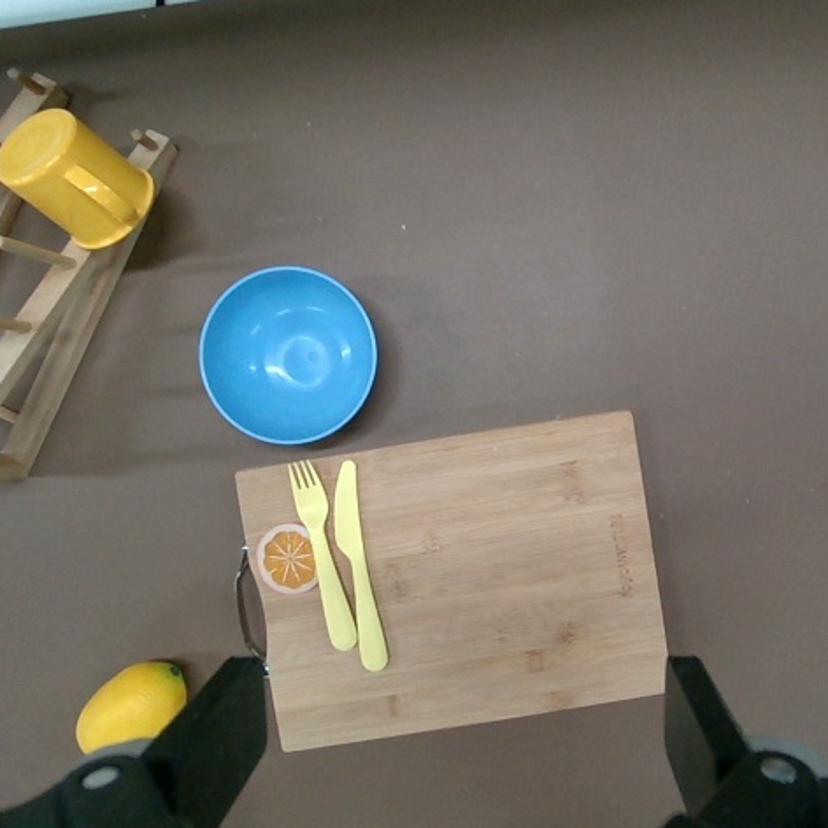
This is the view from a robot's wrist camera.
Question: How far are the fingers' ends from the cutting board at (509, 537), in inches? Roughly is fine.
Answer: Something like 16 in.

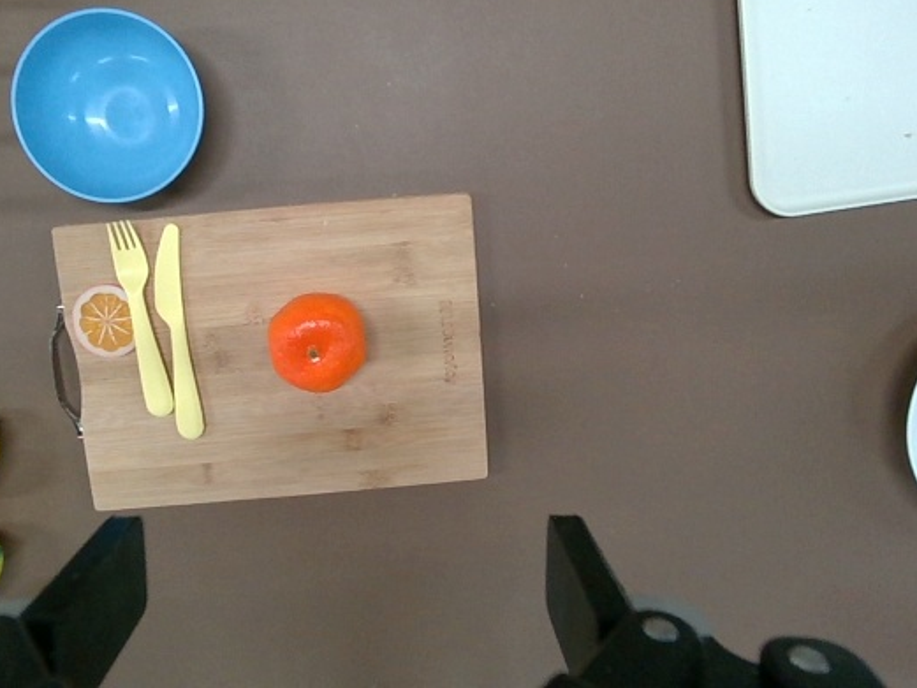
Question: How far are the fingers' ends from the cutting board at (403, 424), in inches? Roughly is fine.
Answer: Something like 16 in.

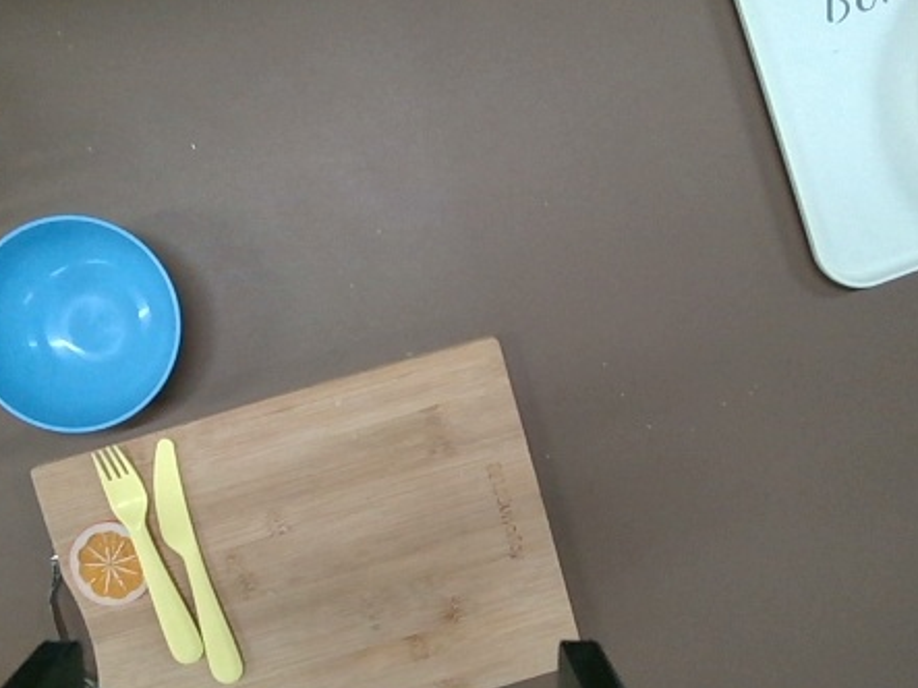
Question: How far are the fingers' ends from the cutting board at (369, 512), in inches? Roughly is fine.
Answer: Something like 15 in.

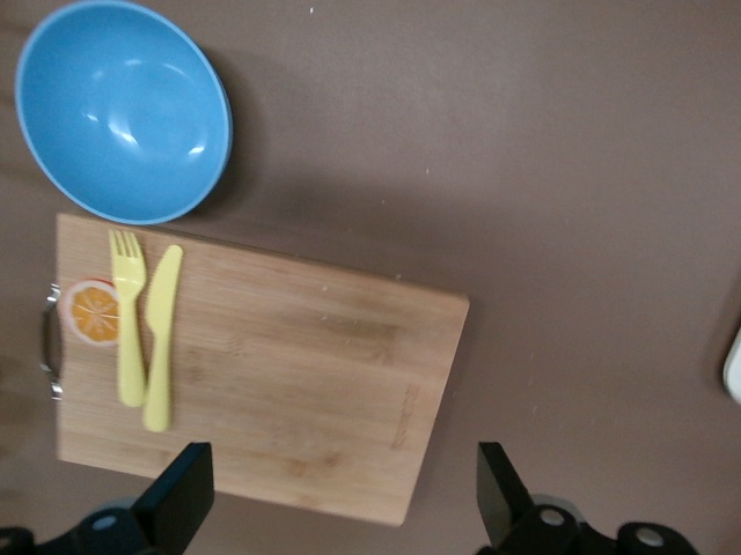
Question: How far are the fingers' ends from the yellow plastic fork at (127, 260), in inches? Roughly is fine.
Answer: Something like 11 in.

